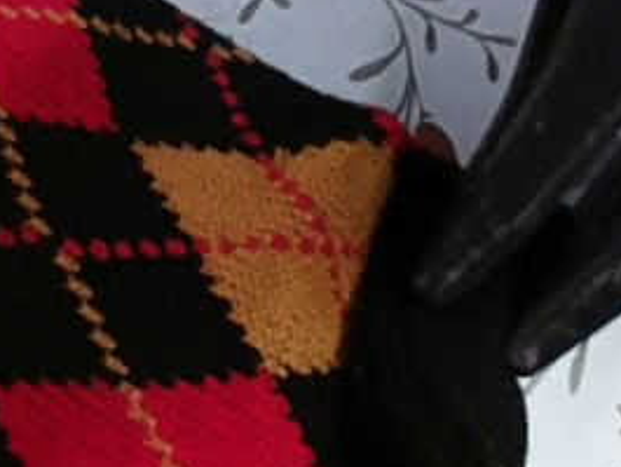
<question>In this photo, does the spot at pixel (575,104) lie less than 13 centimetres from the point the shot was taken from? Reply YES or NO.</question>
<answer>YES</answer>
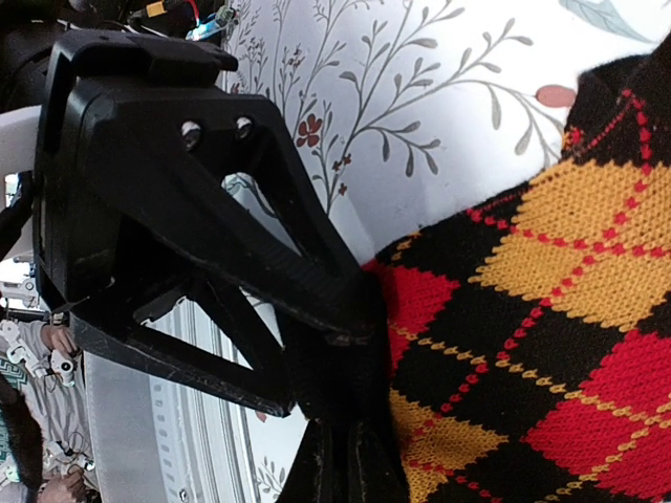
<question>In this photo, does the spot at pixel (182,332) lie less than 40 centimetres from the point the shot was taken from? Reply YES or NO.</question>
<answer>YES</answer>
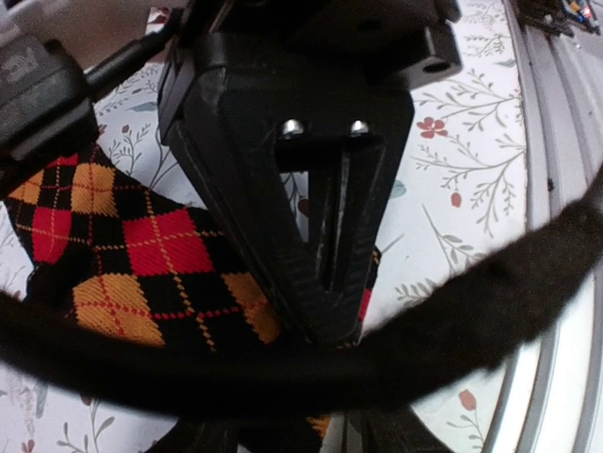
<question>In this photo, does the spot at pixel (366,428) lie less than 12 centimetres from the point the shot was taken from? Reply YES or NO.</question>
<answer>YES</answer>
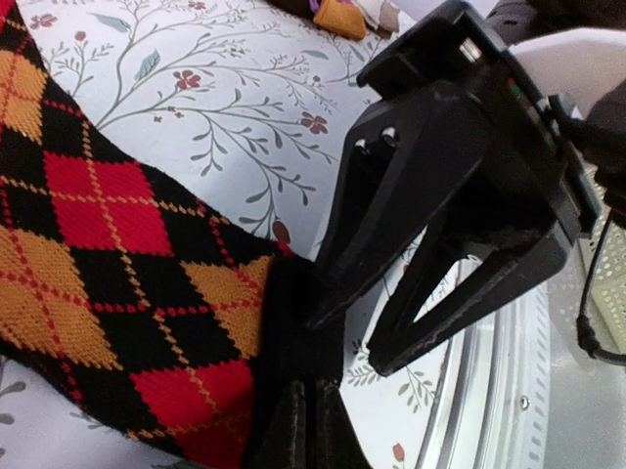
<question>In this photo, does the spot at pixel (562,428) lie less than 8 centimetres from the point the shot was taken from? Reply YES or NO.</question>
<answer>NO</answer>
